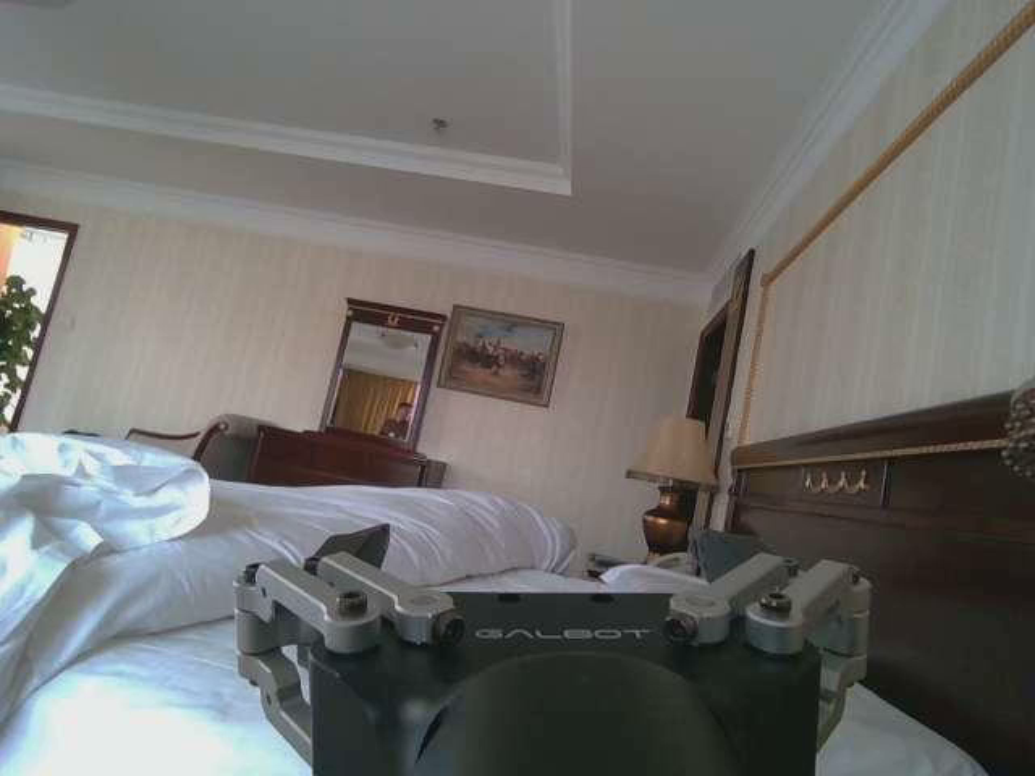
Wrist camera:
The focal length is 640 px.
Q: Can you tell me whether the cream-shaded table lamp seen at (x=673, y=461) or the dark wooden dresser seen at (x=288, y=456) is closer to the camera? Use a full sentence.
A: Between the cream-shaded table lamp seen at (x=673, y=461) and the dark wooden dresser seen at (x=288, y=456), the one that comes first in depth is the cream-shaded table lamp.
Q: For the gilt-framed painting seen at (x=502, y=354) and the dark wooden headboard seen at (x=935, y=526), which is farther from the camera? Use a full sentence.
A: Of the gilt-framed painting seen at (x=502, y=354) and the dark wooden headboard seen at (x=935, y=526), the camera is farther from the gilt-framed painting.
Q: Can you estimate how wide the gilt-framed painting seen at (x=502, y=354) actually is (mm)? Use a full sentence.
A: The breadth of the gilt-framed painting seen at (x=502, y=354) is about 788 mm.
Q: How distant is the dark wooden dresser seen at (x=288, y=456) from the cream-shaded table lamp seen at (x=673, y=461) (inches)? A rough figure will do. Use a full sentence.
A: The segment joining the cream-shaded table lamp seen at (x=673, y=461) and the dark wooden dresser seen at (x=288, y=456) has a length of 96 in.
